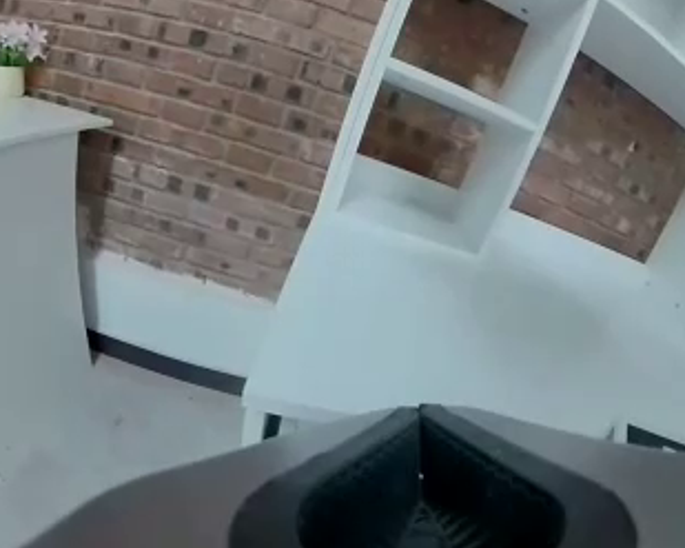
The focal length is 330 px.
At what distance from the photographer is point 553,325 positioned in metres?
0.408

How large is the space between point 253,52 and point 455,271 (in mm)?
624

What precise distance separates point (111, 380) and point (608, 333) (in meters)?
1.239

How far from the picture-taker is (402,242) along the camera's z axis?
0.505 meters

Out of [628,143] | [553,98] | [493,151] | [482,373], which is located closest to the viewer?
[482,373]

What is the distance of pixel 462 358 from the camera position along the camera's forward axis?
0.986ft

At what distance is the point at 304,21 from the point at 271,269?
1.973 ft

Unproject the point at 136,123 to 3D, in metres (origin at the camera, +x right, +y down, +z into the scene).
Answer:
(-0.508, -0.343, 0.714)

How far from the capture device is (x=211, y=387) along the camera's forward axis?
3.401 ft

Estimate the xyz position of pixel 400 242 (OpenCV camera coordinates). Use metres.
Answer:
(0.087, -0.047, 0.504)

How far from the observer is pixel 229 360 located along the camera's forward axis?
3.328 ft

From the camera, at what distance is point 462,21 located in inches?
22.48

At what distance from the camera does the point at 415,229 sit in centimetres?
54.6

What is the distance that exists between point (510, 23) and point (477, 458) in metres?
0.847

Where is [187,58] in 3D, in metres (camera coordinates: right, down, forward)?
(-0.367, -0.465, 0.644)

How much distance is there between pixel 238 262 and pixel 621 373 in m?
0.848

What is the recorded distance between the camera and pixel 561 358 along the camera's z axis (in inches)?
13.43

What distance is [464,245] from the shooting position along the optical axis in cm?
56.1

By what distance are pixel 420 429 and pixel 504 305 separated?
0.378 metres

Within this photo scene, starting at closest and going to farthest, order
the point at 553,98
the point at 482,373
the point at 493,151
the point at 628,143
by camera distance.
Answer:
the point at 482,373 < the point at 553,98 < the point at 493,151 < the point at 628,143

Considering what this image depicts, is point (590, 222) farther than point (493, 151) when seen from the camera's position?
Yes

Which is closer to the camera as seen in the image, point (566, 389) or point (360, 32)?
point (566, 389)
